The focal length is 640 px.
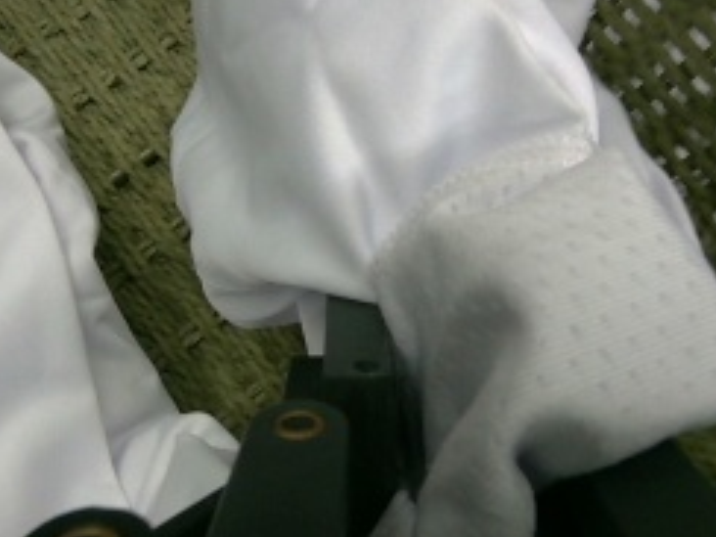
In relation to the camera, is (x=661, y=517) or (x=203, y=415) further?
(x=203, y=415)

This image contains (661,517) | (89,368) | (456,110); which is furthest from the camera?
(89,368)

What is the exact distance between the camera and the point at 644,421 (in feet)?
0.214

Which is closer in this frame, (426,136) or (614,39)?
(426,136)

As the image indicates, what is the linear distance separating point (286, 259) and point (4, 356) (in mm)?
80

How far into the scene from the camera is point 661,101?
17.7cm

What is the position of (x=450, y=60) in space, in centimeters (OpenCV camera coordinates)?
(1.2, -2.8, 8.5)

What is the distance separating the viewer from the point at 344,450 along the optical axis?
2.61 inches

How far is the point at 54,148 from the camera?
0.555ft

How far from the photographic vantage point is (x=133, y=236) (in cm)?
17.5

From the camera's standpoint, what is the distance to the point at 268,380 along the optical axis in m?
0.173

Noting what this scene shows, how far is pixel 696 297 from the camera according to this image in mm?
70

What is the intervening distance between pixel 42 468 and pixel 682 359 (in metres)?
0.125

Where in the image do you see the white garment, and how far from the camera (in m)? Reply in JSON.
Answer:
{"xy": [500, 309], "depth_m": 0.072}

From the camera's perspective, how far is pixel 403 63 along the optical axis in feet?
0.284

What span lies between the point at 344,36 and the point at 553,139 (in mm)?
32

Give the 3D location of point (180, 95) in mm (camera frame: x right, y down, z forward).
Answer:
(-51, -49, 183)
